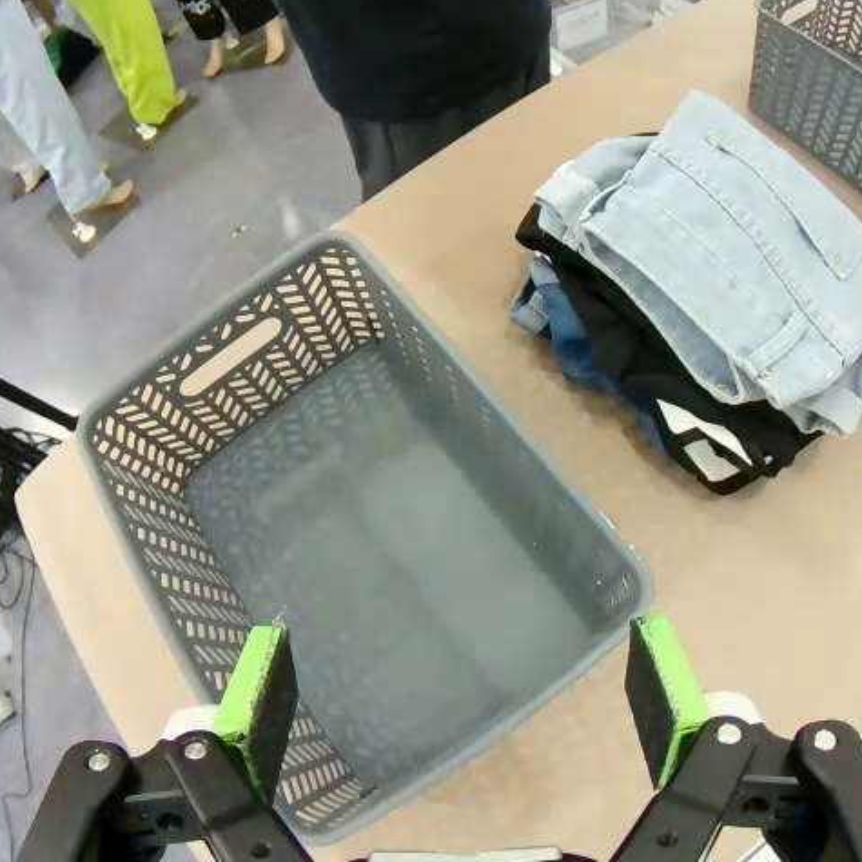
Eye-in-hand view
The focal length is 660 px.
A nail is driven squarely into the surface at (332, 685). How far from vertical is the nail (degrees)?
~1°
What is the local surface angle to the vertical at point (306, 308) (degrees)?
~4°
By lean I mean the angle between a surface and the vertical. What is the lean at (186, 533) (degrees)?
~3°
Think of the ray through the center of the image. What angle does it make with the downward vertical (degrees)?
~24°
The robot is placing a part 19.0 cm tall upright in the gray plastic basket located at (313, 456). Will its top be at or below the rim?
No
